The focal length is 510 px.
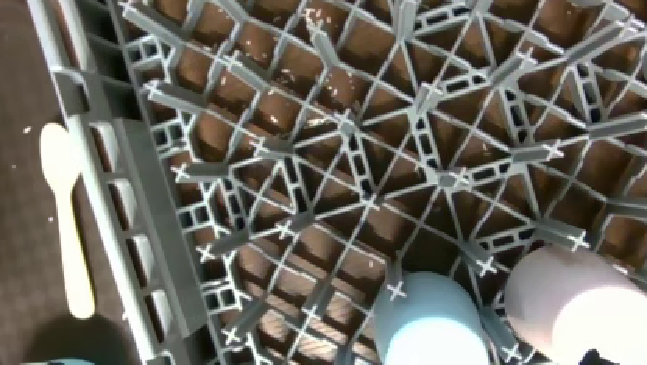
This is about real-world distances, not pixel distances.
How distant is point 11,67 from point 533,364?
474 mm

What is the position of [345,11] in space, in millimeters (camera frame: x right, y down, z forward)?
(16, -125, 381)

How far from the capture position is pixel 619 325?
10.38 inches

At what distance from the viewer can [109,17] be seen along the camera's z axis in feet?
1.320

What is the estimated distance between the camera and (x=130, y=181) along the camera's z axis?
346mm

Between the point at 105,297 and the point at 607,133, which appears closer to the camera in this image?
the point at 607,133

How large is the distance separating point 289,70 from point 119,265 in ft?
0.619

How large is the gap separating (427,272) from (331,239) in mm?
76

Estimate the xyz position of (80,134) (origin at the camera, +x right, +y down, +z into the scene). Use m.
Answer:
(-0.150, -0.029, 0.311)

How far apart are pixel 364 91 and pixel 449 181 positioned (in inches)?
3.64

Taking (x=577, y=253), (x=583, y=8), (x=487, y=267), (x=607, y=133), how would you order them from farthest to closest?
1. (x=583, y=8)
2. (x=607, y=133)
3. (x=577, y=253)
4. (x=487, y=267)

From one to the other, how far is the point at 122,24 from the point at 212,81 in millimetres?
88

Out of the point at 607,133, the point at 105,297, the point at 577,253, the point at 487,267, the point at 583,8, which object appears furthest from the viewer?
the point at 105,297

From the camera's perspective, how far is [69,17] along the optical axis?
34.1 centimetres

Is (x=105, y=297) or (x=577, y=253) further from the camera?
(x=105, y=297)

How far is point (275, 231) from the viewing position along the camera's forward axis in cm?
38.3

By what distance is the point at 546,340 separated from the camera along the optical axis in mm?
283

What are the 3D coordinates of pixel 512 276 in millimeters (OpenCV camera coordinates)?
(129, 65, 345)

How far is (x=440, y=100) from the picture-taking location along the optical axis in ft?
1.193

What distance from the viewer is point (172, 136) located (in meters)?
0.392

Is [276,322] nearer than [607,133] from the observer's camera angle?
No

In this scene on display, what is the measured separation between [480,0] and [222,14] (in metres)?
0.191

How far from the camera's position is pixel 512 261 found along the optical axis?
14.36 inches
